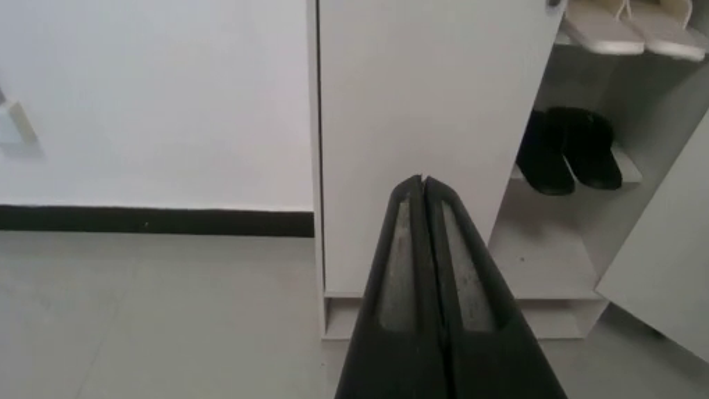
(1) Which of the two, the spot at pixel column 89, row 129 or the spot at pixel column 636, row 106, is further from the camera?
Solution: The spot at pixel column 89, row 129
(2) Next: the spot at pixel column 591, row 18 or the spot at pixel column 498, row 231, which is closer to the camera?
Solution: The spot at pixel column 591, row 18
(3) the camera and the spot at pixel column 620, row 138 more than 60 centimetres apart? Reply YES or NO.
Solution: YES
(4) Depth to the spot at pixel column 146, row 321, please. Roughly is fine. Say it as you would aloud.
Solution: Eighty-two centimetres
